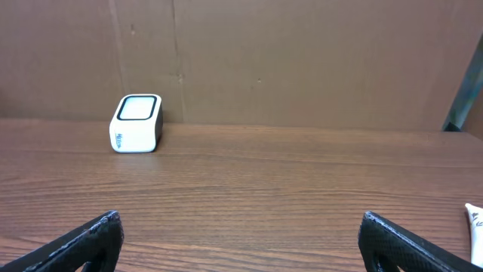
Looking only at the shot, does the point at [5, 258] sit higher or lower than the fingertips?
lower

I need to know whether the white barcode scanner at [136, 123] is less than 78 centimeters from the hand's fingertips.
yes

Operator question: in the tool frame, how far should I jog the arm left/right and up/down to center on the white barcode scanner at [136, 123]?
left: 20.6 centimeters, down: 10.9 centimeters

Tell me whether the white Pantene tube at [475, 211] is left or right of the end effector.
right

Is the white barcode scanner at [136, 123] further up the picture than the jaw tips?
yes

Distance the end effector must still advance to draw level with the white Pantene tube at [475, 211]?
19.2 centimeters

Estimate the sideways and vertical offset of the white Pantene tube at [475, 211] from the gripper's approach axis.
right: 32.6 centimeters, down: 16.5 centimeters

